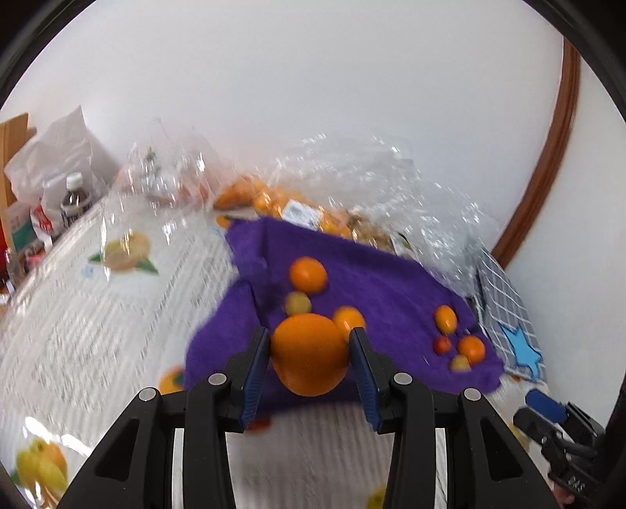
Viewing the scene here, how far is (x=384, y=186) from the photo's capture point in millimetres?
410

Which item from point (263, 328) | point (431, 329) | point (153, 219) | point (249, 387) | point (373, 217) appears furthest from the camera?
point (373, 217)

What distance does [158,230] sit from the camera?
0.24 m

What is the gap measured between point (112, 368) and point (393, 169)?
0.51 meters

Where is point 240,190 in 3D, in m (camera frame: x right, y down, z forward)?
(-0.112, -0.133, 0.368)

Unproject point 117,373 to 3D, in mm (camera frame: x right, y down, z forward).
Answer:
(-138, 73, 121)

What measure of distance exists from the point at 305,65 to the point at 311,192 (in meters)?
0.25

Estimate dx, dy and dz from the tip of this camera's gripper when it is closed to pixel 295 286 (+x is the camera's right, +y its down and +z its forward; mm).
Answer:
(-14, -20, 123)

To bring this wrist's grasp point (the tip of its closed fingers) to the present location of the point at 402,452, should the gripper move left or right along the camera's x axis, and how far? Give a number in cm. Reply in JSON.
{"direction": "right", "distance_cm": 2.5}

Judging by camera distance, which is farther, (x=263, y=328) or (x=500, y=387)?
(x=500, y=387)

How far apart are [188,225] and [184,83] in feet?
0.98

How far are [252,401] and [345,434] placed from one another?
12.4cm

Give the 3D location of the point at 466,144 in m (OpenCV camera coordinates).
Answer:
(0.371, -0.302, 0.417)

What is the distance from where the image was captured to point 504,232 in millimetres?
569

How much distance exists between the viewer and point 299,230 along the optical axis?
1.006 feet

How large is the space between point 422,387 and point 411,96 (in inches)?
20.13

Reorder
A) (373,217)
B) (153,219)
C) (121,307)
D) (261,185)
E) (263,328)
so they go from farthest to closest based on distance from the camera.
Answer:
1. (373,217)
2. (261,185)
3. (153,219)
4. (121,307)
5. (263,328)

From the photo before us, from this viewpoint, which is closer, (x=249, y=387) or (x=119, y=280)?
(x=249, y=387)

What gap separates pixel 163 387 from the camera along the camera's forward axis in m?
0.13

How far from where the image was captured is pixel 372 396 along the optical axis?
74mm

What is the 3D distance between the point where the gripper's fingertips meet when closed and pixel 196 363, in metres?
0.08

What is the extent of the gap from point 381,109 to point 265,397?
0.49 metres

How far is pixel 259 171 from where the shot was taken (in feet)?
1.27

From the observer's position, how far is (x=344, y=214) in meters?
0.41

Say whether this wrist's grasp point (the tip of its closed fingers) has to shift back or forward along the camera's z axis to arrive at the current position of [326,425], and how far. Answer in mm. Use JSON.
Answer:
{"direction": "forward", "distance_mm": 29}

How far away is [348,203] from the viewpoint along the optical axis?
0.41 meters

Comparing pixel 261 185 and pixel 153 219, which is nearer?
pixel 153 219
